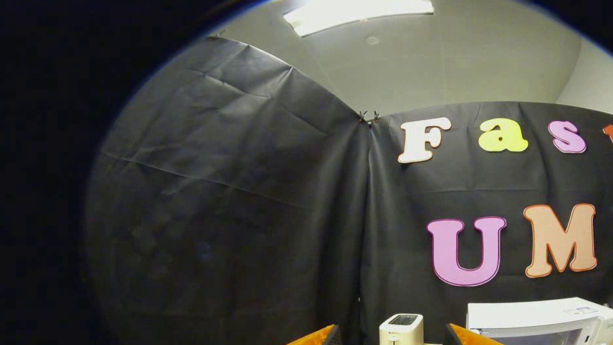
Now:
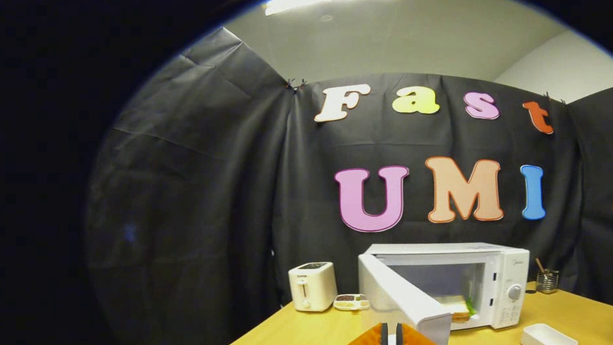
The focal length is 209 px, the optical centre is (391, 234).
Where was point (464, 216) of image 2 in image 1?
[561, 268]
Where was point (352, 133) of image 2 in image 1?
[442, 178]
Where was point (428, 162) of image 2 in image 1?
[526, 212]
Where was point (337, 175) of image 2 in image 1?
[430, 226]
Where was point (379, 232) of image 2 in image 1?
[473, 287]
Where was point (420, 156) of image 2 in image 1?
[515, 203]
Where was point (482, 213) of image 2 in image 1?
[578, 263]
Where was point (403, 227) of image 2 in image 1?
[498, 281]
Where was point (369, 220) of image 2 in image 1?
[463, 274]
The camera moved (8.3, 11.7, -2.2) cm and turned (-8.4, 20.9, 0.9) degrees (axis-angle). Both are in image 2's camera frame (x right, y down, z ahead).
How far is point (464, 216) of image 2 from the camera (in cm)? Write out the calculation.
Same point in image 1: (561, 268)
Lens distortion: too large to triangulate
Depth ~ 79.7 cm
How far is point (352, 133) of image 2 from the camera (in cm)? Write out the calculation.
Same point in image 1: (442, 178)
Lens distortion: too large to triangulate
Depth ~ 84.1 cm
